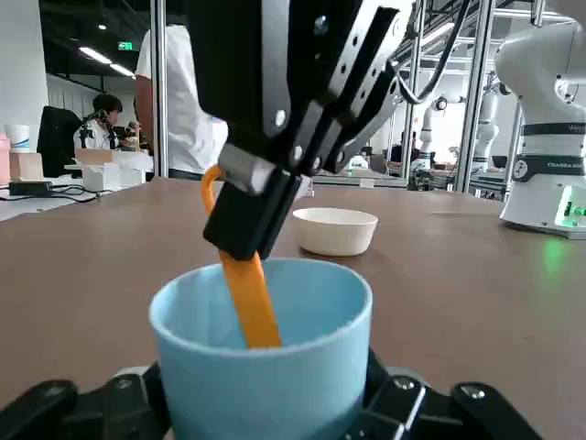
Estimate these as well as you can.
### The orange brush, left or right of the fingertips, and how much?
Left: 9 mm.

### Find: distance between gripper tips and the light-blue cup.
72 mm.

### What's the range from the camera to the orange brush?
138 mm.

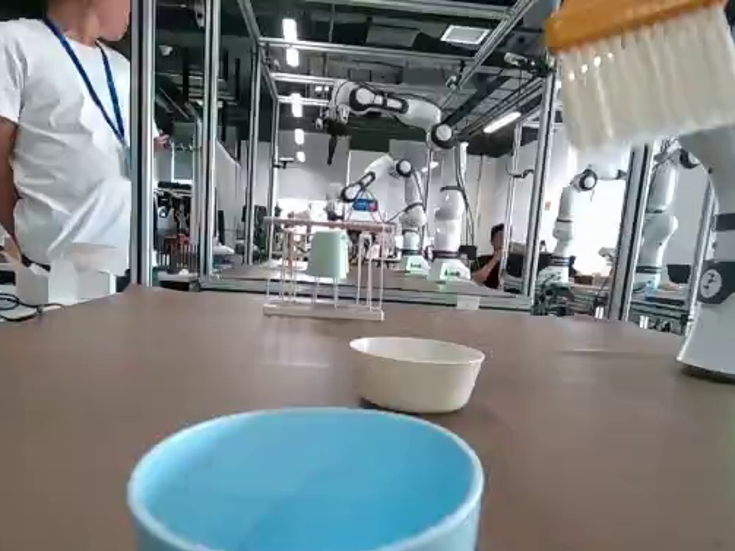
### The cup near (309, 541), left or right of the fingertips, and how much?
Left: 4 mm.

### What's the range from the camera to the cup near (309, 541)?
149 mm.

